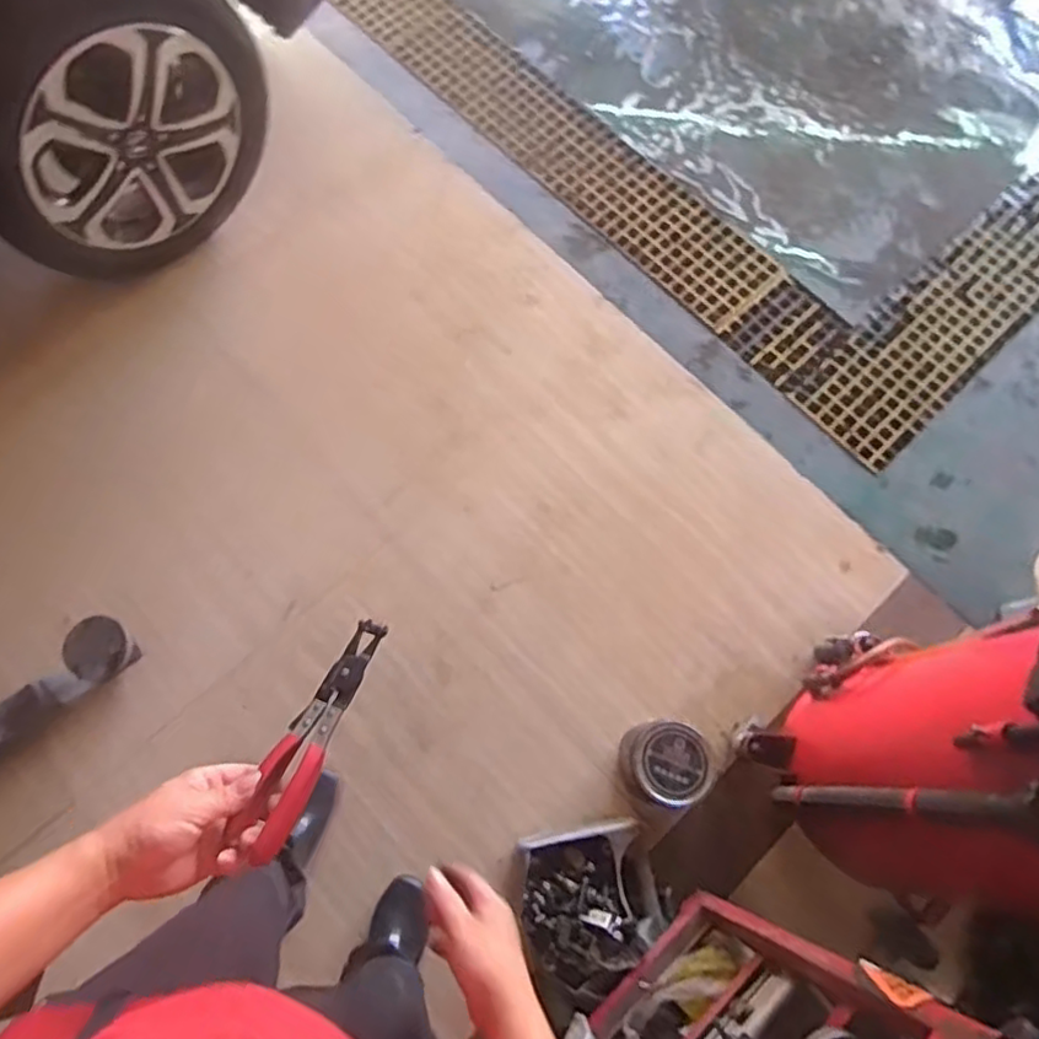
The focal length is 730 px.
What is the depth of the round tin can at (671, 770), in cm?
134.4
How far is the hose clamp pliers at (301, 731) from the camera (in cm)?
59.8
